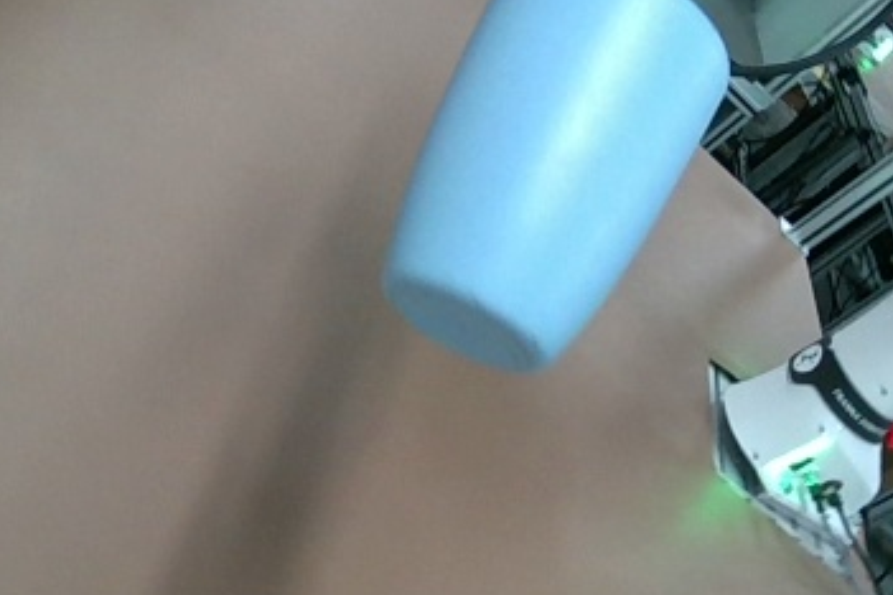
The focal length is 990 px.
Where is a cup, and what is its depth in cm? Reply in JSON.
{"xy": [555, 161], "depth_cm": 27.7}
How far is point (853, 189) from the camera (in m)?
1.604
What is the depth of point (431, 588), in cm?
66.4
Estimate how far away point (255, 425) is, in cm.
64.6
